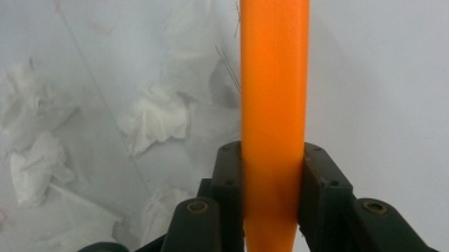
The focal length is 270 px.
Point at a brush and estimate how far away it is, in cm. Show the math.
Location: (275, 94)
Opposite edges: (241, 149), (303, 149)
Span in pixels = 303 - 241 = 62 px
Physical span ≈ 2.1 cm
Distance = focal length * physical span / span in pixels = 270 * 2.1 / 62 = 9.1 cm
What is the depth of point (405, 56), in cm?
21.3
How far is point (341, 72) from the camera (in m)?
0.206
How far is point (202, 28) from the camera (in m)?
0.200
